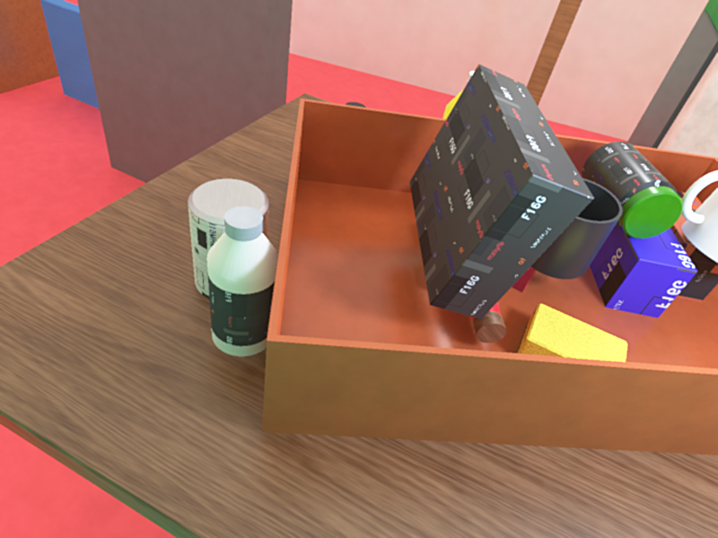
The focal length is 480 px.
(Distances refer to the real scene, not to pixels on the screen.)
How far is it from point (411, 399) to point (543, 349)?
0.178 meters

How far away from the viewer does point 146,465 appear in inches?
14.59

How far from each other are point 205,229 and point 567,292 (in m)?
0.437

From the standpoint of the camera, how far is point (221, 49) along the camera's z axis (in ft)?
5.311

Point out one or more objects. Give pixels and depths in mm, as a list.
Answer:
- bottle (241, 283): 396 mm
- box (641, 272): 552 mm
- jar (634, 189): 541 mm

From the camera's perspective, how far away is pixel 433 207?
19.96 inches

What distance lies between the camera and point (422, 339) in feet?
1.664

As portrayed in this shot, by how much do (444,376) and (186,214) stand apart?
0.397 m

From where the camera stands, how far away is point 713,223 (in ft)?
1.755

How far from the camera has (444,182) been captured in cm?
49.8

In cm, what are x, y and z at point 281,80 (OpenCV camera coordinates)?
(-27.3, -66.3, 170.2)

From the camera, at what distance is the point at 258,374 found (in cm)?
44.7

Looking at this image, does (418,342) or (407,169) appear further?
(407,169)

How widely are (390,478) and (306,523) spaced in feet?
0.249

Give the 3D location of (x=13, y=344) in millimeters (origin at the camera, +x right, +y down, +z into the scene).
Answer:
(-306, 67, 429)

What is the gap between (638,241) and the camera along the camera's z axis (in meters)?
0.568

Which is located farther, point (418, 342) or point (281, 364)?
point (418, 342)
